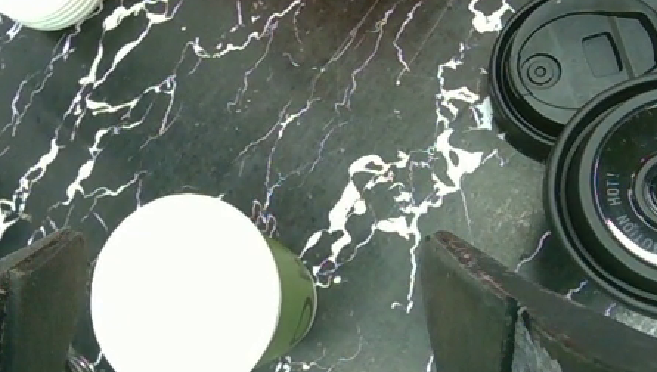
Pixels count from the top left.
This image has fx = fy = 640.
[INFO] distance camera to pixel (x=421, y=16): 15.1 inches
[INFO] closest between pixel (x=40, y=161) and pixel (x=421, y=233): Pixel (x=421, y=233)
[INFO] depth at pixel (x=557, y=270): 13.4 inches
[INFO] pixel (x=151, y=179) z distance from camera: 16.2 inches
